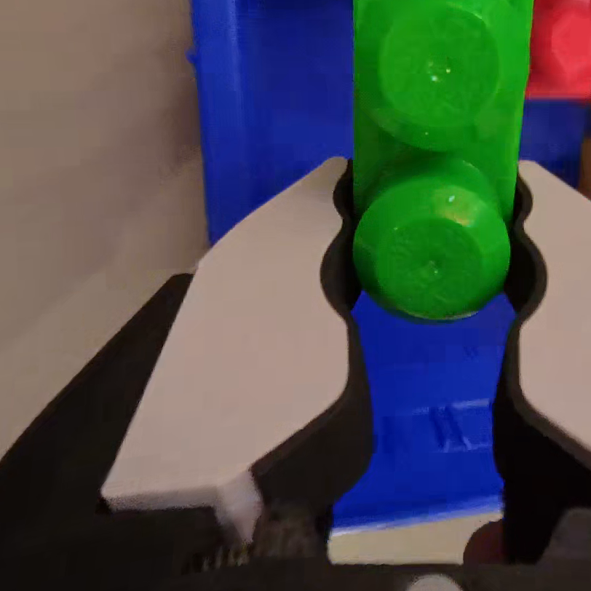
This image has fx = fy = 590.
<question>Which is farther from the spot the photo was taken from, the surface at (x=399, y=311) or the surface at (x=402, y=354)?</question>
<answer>The surface at (x=402, y=354)</answer>
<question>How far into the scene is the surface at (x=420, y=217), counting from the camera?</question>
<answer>About 9.0cm</answer>
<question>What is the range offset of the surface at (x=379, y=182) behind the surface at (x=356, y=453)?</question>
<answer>About 2.5cm</answer>
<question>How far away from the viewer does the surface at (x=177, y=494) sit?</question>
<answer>About 7.2cm</answer>
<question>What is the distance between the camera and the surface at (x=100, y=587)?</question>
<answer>About 6.6cm</answer>
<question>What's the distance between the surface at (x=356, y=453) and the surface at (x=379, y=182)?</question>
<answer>About 4.8cm</answer>
